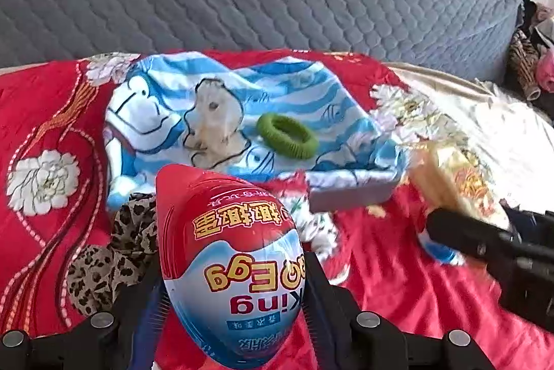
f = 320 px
Please report the distance between the lens and the egg at [231, 252].
Answer:
0.089 m from the camera.
Measure the width of the egg at [231, 252] from the image.
Answer:
Maybe 0.046 m.
